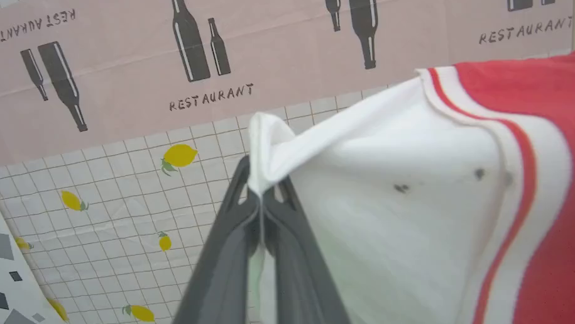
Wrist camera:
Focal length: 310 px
I want to know how far pixel 197,8 is from the camera. [cm] A rough figure will do. Just the number.
Answer:
53
I want to know how far pixel 333,85 is from the camera. [cm] A rough figure will do. Just the number.
Answer:
61
I want to know how far pixel 97,0 is from the camera. [cm] A rough figure will do. Just the number.
Answer:
51
I want to know how far pixel 36,222 is from the camera. [cm] A rough figure will do. Just the number.
Answer:
68
I want to know how far pixel 37,172 is from the camera. [cm] A rough figure will do. Just the number.
Answer:
63
